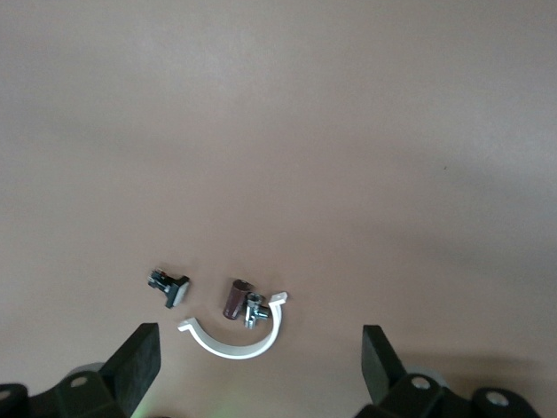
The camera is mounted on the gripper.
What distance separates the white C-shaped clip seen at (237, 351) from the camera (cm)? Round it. 60
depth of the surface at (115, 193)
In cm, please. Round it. 55
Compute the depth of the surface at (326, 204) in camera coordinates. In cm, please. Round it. 51
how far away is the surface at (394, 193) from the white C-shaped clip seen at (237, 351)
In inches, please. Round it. 15
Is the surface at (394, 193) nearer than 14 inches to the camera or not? no
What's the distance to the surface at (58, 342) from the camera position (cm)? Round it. 66
